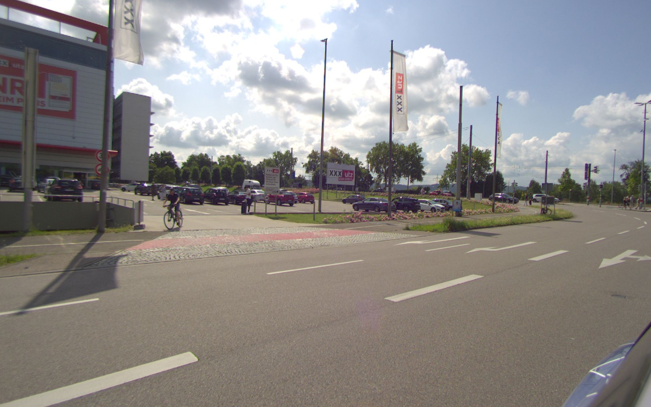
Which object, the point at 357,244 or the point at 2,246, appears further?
the point at 357,244

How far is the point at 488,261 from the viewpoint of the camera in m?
8.82

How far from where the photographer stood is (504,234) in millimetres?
16157

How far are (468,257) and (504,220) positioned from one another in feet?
48.2

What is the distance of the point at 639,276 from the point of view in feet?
23.5

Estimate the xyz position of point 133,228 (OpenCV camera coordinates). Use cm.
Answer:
(-730, 92, 1324)

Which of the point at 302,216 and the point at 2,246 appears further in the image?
the point at 302,216

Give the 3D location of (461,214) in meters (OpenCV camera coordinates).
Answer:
(10.54, 0.79, 27.20)

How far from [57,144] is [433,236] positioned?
66.1m

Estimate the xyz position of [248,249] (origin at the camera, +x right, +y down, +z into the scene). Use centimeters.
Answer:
(-234, 134, 1054)

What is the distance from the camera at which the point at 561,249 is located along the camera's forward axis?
443 inches

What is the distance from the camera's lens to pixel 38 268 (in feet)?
23.6

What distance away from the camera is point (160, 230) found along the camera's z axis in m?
13.4

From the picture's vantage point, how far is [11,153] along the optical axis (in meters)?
54.0

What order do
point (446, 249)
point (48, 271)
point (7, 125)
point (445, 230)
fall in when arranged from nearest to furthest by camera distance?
point (48, 271) → point (446, 249) → point (445, 230) → point (7, 125)

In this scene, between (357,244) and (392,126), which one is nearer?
(357,244)

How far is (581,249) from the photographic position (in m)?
11.2

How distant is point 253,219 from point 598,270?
52.3 ft

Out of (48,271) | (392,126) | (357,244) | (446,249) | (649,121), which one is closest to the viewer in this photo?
(48,271)

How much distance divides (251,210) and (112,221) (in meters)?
11.6

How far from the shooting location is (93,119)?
200ft

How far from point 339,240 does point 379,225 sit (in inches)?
232

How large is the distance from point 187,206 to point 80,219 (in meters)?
11.8
